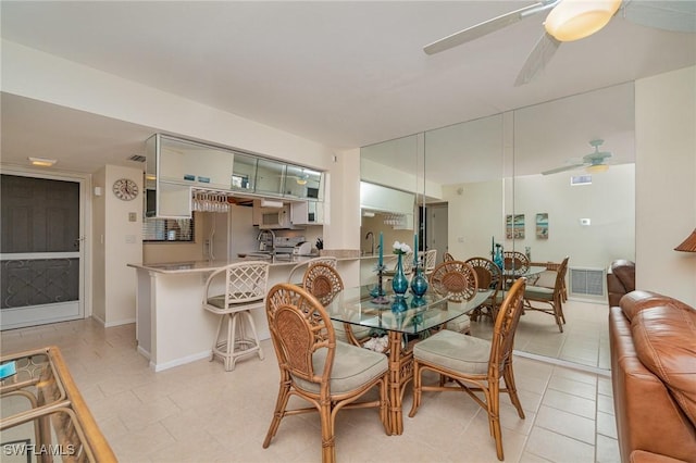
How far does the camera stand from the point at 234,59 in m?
2.21

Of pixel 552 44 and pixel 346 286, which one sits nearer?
pixel 552 44

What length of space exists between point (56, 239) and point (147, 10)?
13.8ft

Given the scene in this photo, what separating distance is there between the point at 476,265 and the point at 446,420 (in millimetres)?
1904

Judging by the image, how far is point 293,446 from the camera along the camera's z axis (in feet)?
5.79

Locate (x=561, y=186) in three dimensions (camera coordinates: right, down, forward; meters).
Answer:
(2.20, -0.46, 3.10)

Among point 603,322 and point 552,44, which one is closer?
point 552,44

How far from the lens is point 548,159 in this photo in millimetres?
3234

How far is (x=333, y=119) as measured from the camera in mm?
3367

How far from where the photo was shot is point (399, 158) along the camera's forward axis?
167 inches

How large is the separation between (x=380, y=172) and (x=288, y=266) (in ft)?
6.41

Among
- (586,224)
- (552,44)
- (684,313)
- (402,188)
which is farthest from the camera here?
(402,188)

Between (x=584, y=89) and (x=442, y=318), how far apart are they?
246 centimetres

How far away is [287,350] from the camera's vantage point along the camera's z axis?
1653mm

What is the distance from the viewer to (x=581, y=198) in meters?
3.00

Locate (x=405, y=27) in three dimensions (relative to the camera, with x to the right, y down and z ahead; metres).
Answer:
(0.36, -1.28, 1.89)

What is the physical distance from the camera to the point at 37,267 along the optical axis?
418cm

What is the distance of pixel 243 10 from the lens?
1.74 metres

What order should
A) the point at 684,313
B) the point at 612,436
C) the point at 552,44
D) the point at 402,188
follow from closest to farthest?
the point at 684,313 < the point at 552,44 < the point at 612,436 < the point at 402,188

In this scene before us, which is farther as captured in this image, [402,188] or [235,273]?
[402,188]

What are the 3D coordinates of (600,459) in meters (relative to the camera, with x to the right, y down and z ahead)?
(1.40, 1.26, 1.66)

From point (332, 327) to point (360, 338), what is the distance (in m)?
1.26

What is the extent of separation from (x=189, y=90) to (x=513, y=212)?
3.44m
